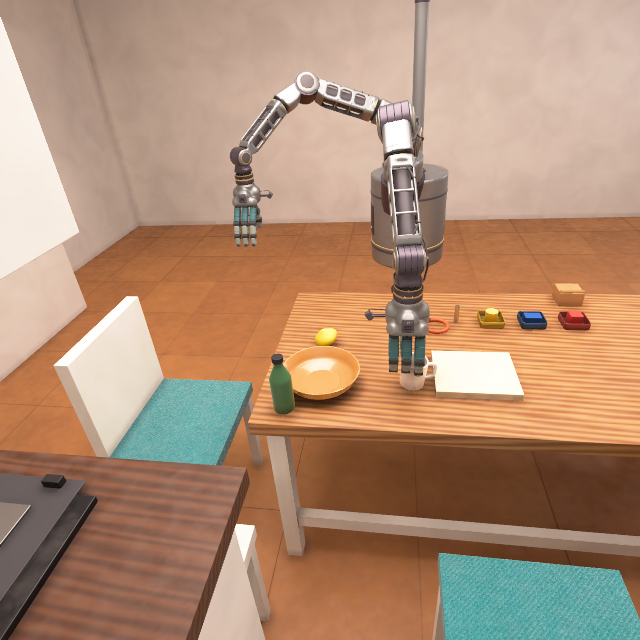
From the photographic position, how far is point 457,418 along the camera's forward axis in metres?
1.318

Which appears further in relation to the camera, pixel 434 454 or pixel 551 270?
pixel 551 270

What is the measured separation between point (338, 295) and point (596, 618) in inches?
54.62

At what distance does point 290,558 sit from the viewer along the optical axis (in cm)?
175.3

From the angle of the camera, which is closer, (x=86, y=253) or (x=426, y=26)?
(x=426, y=26)

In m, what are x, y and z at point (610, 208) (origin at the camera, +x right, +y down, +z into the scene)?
(2.982, -1.145, 4.577)

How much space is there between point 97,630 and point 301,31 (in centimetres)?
469.8

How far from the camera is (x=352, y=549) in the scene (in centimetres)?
176.7

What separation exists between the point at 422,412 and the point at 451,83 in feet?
12.825

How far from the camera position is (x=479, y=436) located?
1256 mm

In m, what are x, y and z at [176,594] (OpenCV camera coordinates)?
(-0.236, 0.452, 0.735)

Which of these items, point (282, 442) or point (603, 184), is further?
point (603, 184)

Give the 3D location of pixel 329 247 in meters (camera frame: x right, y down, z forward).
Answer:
(0.095, -0.724, 4.451)

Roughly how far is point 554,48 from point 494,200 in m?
1.390

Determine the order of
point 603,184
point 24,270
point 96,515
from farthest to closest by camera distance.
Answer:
point 603,184 → point 24,270 → point 96,515

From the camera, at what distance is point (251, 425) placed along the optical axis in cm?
136.5

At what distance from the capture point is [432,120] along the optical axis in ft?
14.397

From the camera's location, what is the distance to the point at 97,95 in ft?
15.316

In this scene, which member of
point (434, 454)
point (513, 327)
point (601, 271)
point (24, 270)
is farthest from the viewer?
point (601, 271)

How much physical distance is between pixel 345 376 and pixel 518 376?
0.566 meters

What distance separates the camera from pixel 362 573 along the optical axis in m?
1.684

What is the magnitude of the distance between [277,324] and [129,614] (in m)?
2.587

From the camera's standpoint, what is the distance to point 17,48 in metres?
3.673
